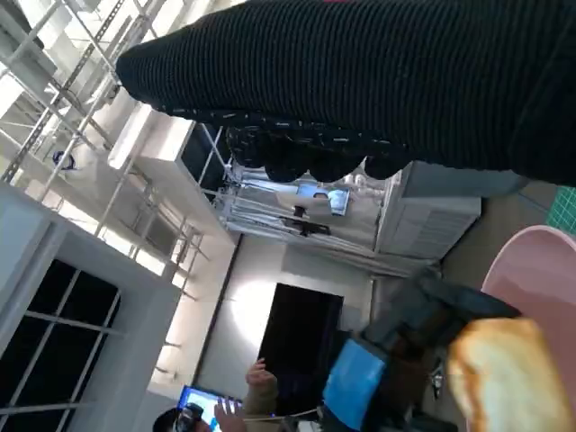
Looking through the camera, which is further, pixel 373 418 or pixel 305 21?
pixel 373 418

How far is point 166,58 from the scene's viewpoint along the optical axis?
11.3 cm

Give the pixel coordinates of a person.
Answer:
(260,388)

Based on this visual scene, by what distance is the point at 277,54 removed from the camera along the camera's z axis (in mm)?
101

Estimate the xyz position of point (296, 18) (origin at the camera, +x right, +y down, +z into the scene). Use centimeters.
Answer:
(0.3, -5.4, 9.9)

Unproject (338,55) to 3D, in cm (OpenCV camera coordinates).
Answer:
(1.4, -4.2, 9.5)

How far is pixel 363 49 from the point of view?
0.304 feet

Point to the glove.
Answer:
[378,81]

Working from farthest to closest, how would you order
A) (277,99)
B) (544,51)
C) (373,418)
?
(373,418), (277,99), (544,51)

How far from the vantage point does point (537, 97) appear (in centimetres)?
7.8

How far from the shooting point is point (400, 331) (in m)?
0.18

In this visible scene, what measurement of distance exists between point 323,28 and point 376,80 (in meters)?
0.02

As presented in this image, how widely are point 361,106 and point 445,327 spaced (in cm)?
13.9

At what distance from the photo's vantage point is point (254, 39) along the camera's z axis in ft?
0.34

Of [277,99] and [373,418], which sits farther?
[373,418]

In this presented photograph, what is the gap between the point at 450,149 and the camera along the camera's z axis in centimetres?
9.5

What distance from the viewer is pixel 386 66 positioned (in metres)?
0.09
